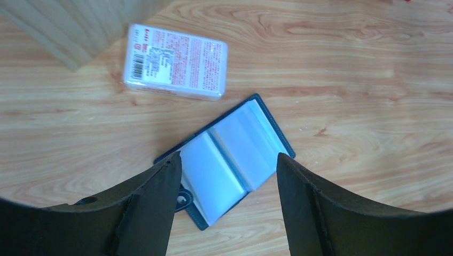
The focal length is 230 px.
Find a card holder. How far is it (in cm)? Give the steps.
Pixel: (230, 151)
Opposite edges: (205, 126), (248, 192)
Size in pixels = √((248 − 205)² + (192 − 126)²) = 79 px
Real size ≈ 9.8 cm
Distance from the camera = focal length × real size ÷ size in pixels = 230 × 9.8 ÷ 79 = 28.5 cm
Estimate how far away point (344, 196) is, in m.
0.081
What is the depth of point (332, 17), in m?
0.361
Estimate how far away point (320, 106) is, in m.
0.343
